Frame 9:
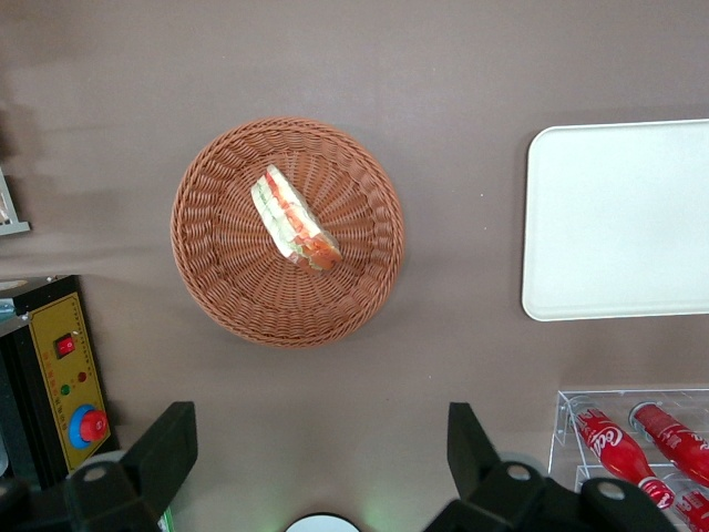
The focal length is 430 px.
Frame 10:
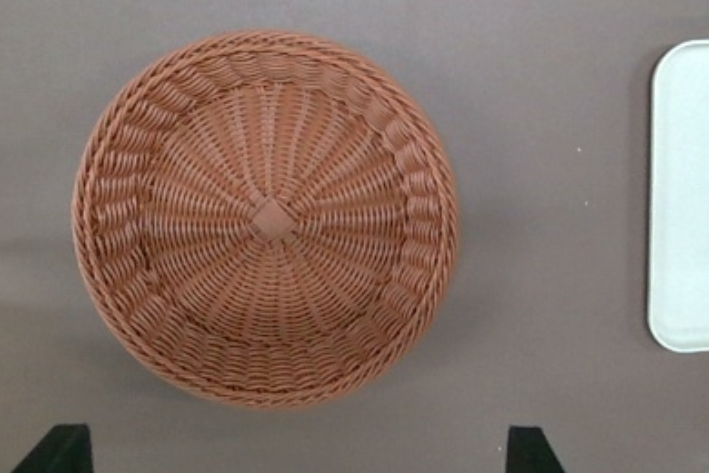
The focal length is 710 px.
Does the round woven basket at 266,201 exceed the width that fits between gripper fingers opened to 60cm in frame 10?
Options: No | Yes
No
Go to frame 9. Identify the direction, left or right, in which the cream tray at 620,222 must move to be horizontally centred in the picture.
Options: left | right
left
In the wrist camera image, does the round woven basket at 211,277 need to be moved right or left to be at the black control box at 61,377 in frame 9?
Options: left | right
left
